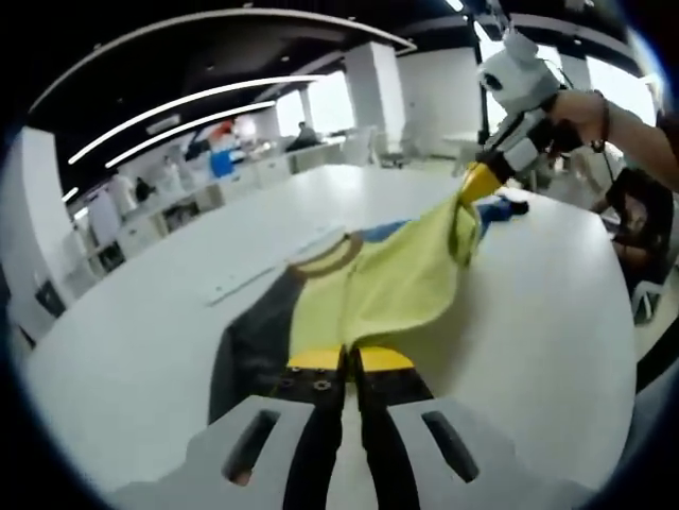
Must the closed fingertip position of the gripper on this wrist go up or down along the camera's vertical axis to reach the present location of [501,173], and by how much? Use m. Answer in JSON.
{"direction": "up", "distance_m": 0.118}

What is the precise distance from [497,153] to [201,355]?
38.7 cm

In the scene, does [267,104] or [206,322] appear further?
[267,104]

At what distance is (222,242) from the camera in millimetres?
486

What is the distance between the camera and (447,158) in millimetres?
4105

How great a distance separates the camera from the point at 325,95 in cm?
466.5

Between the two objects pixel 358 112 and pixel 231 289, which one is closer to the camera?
pixel 231 289

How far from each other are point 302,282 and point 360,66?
470.7cm

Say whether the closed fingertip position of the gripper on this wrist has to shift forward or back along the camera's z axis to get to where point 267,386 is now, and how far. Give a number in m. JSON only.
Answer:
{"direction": "forward", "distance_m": 0.052}

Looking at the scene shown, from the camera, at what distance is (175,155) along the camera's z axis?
4.250 m

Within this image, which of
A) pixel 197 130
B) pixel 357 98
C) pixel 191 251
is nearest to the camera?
pixel 191 251

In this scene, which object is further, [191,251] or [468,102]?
[468,102]

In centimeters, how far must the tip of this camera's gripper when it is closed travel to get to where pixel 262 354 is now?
13.8

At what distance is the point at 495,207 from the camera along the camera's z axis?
1.223 ft

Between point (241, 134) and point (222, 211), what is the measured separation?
5810 mm

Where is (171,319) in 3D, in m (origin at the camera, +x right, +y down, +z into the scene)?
(-0.289, 0.113, 0.273)

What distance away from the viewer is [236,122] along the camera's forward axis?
4.888 metres

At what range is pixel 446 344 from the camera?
0.627ft

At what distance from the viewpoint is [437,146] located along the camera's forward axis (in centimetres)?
408.7

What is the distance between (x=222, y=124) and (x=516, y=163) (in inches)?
261.72

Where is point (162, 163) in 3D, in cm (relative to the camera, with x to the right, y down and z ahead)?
(-466.7, -219.5, 393.0)

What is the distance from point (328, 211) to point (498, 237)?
1.229 feet

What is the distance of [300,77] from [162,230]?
4.865 meters

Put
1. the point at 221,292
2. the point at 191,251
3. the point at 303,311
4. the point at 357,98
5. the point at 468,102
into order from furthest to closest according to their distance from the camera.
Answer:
the point at 357,98, the point at 468,102, the point at 191,251, the point at 221,292, the point at 303,311

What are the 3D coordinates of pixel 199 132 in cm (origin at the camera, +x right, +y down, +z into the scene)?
(-396.6, -315.8, 447.6)

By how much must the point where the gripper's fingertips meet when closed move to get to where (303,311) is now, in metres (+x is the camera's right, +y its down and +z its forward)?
(-0.050, 0.023, 0.134)

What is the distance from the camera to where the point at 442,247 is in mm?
165
